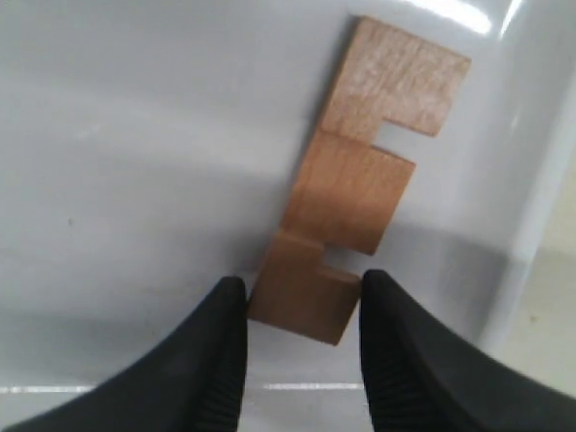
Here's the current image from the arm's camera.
The spot at (170, 72) appears at a camera distance of 104 mm.
The spot at (296, 306) has a depth from the camera of 114 mm.
The photo places the spot at (311, 182) at a depth of 107 mm.
Taking depth into account, the spot at (286, 144) and the spot at (397, 87) are 29 mm apart.
